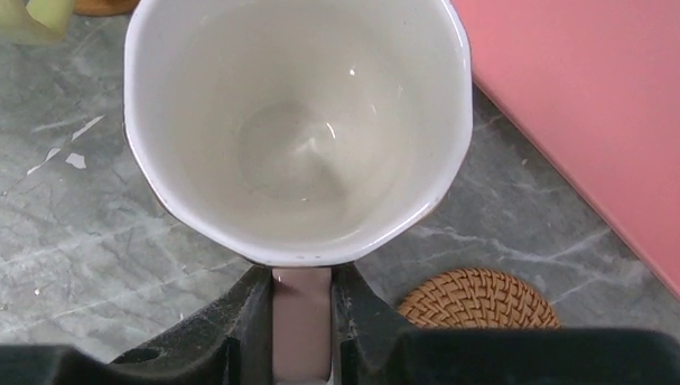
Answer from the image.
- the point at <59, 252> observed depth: 0.210 m
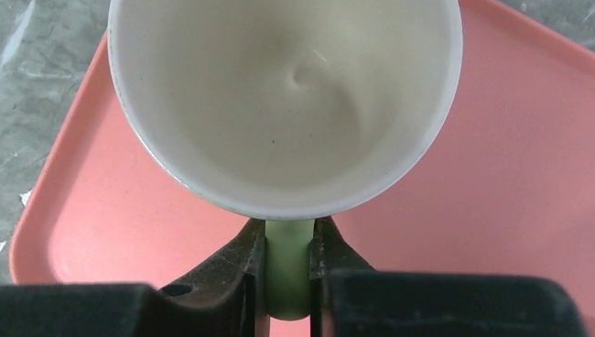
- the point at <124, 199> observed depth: 0.189 m
